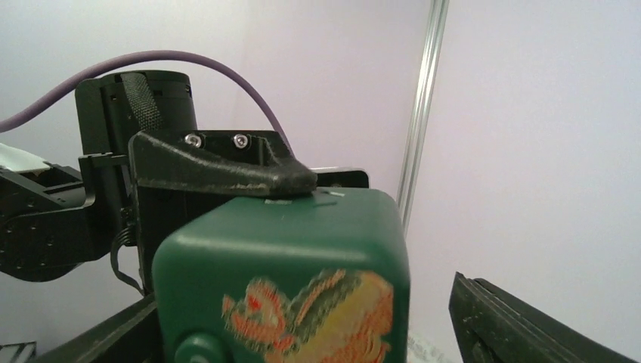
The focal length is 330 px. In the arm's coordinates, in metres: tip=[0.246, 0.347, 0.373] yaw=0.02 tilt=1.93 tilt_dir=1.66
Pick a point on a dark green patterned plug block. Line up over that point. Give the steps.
Dark green patterned plug block: at (281, 272)
Going straight down, the gripper lands at: (328, 299)
Offset right in the picture ≈ -0.012 m
Offset up in the picture ≈ -0.031 m, after correcting for the viewing angle (in raw pixels, the point is above the landing spot)
Picture right, in the arm's axes = (cos(yaw), sin(yaw)) = (cos(0.02), sin(0.02)) = (1.000, 0.020)
Picture up, in the arm's axes = (-sin(yaw), cos(yaw)) = (-0.020, 1.000)
Move = offset right × picture right + offset up × picture up = -0.012 × (1.000, 0.020) + (-0.031) × (-0.020, 1.000) = (-0.011, -0.031) m
Target = tip + move = (0.246, 0.347) + (-0.011, -0.031) = (0.235, 0.316) m
Length of the move = √((-0.011)² + (-0.031)²) = 0.033 m
Lined up before moving (within 0.02 m)? 0.033 ≥ 0.02, so no
